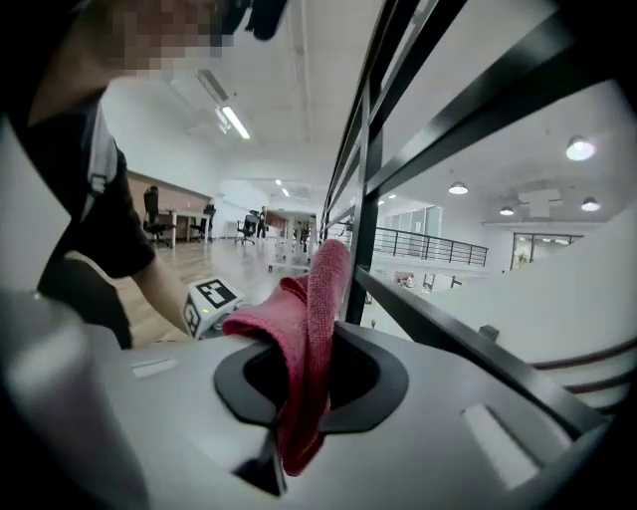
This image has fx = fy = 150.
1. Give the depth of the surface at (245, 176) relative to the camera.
Measured from the camera, the surface at (245, 176) is 455 cm away.
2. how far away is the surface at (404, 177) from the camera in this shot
The camera sees the surface at (404, 177) at a depth of 19 cm.
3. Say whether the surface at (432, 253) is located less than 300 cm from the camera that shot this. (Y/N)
N.
